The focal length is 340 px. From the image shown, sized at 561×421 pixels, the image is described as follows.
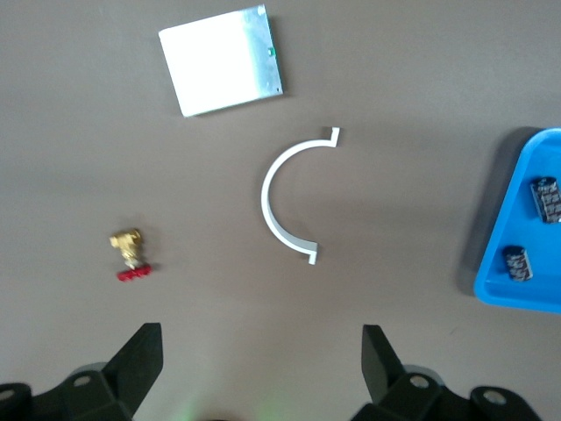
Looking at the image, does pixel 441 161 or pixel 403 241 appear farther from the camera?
pixel 403 241

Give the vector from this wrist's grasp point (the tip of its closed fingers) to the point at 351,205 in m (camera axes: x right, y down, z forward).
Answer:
(0.109, -0.075, 0.333)

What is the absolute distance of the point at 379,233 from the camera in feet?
1.675

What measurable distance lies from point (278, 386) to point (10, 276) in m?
0.493

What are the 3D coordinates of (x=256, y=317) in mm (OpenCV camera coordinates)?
(-45, 173, 568)

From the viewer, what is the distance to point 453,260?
0.521m

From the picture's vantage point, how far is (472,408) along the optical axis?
3.80 inches

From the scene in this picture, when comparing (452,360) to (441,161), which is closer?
(441,161)

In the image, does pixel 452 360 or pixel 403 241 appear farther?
pixel 452 360

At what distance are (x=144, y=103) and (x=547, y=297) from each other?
0.663 meters

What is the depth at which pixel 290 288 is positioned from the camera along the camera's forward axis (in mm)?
547

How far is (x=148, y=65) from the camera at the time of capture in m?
0.445

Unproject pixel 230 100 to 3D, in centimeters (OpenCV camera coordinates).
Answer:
(-6.6, -14.1, 42.0)

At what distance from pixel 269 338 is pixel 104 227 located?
32.4 cm

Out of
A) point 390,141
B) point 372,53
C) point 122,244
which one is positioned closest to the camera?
point 372,53

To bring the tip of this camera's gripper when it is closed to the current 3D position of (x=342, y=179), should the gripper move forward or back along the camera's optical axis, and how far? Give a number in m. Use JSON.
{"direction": "forward", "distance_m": 0.321}

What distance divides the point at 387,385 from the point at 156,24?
1.561 ft

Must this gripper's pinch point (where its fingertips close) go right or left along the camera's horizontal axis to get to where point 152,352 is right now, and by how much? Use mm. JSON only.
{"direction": "left", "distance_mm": 44}

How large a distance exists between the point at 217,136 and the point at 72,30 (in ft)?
0.738

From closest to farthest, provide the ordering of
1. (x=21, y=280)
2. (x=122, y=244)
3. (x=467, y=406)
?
1. (x=467, y=406)
2. (x=122, y=244)
3. (x=21, y=280)

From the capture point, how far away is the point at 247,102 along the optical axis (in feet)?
1.496

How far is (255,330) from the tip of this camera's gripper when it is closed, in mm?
435

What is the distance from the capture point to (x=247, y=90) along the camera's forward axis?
415 mm

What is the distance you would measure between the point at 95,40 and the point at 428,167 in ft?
1.560

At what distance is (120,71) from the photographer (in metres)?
0.448

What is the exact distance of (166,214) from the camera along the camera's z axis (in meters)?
0.513

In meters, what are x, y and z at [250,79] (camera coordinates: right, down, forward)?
(-0.040, -0.163, 0.410)
